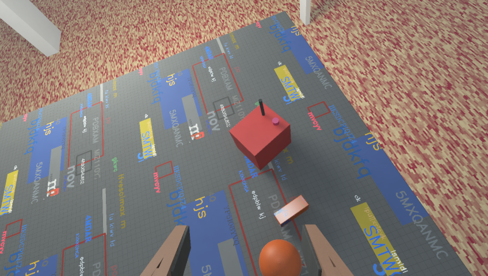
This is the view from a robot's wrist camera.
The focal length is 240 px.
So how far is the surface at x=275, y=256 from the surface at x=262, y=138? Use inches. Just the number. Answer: 7.6
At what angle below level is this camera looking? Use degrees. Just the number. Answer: 60
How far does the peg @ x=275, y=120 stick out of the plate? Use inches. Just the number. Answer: 0.4
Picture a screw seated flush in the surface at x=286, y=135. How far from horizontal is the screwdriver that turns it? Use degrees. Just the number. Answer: 0
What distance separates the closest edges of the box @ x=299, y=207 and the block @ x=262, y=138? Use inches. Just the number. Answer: 3.6
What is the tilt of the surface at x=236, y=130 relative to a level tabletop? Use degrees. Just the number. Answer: 0
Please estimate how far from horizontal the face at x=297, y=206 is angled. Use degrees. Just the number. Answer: 0
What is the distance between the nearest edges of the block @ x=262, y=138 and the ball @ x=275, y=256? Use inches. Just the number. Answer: 5.4
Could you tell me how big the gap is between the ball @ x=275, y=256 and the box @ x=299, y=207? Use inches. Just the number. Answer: 0.9
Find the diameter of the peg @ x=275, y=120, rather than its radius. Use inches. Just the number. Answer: 0.5
